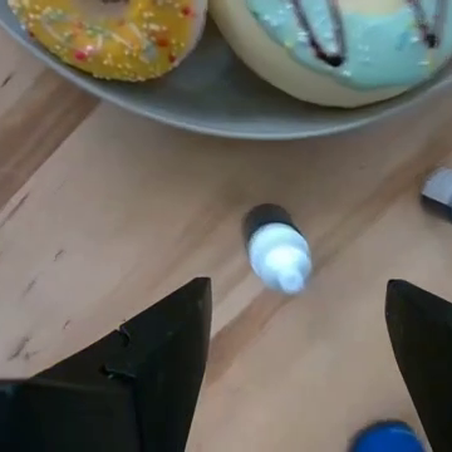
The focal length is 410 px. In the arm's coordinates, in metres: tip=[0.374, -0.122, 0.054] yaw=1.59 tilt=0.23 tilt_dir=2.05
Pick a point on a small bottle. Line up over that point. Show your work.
Small bottle: pixel (279, 249)
Spot straight below the gripper: (271, 251)
Gap right in the image ~ -0.007 m
Gap up in the image ~ 0.013 m
Image right, in the arm's axes = (cos(yaw), sin(yaw)) = (cos(1.59), sin(1.59)) = (-0.019, 1.000)
Image up, in the arm's axes = (-sin(yaw), cos(yaw)) = (-1.000, -0.019)
Move = gap right * image right + gap up * image up = -0.007 * (-0.019, 1.000) + 0.013 * (-1.000, -0.019) = (-0.013, -0.007) m
Target = tip + move = (0.374, -0.122) + (-0.013, -0.007) = (0.361, -0.129) m
Length of the move = sqrt((-0.013)**2 + (-0.007)**2) = 0.015 m
Lined up already (within 0.02 m)? 0.015 < 0.02, so yes
